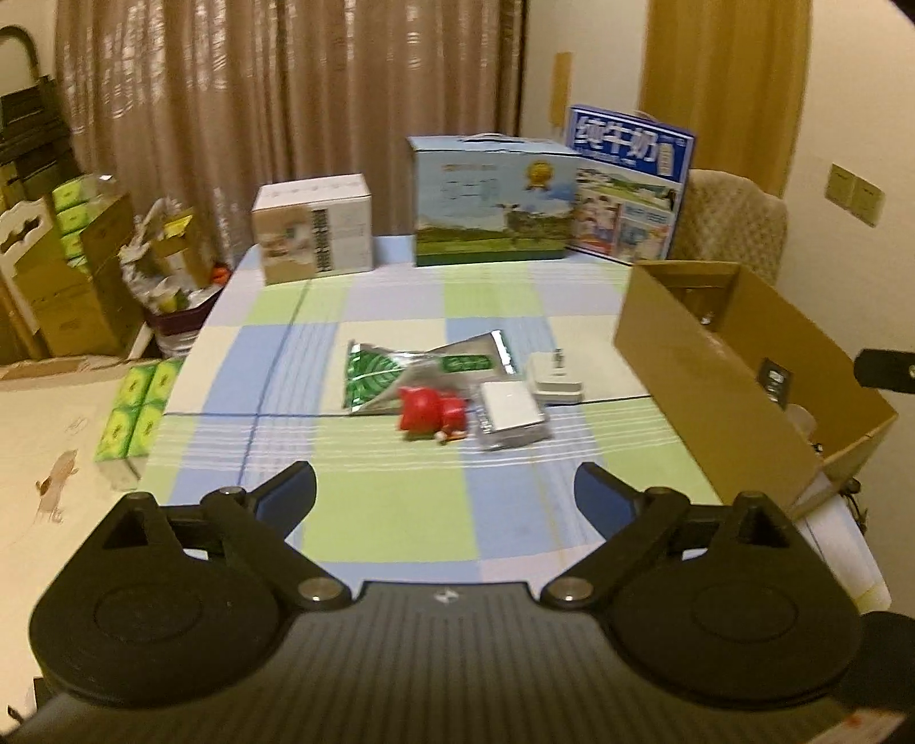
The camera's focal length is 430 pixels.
Measured horizontally, which side edge of the photo is a longer distance from the cardboard box @ (697, 332): left or right?
left
To get rid of the cardboard box @ (697, 332) with a single half-width crop, which side should I cut away, right or left?
right
